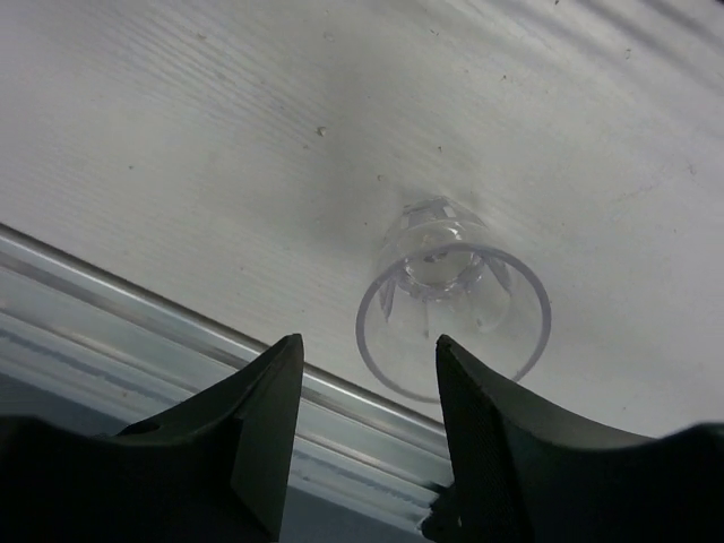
In this picture, how far from the camera is the spot at x=161, y=352? Tell me briefly.
=> Looks like 244 mm.
Does the spot at x=51, y=296 fall at a range of less than 100 mm from the camera? Yes or no?
=> No
Camera distance of the spot at x=513, y=194? Tell me briefly.
=> Estimated at 196 mm.
